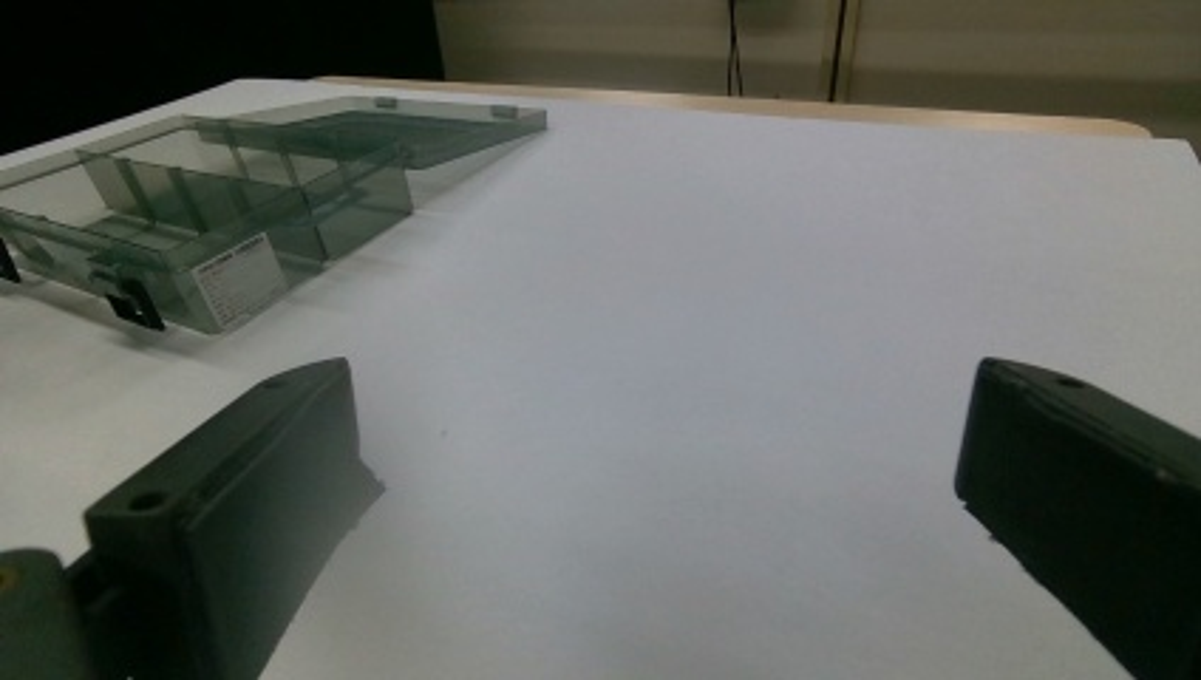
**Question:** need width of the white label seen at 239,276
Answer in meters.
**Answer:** 0.032 metres.

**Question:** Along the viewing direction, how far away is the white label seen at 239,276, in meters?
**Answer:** 0.253 metres.

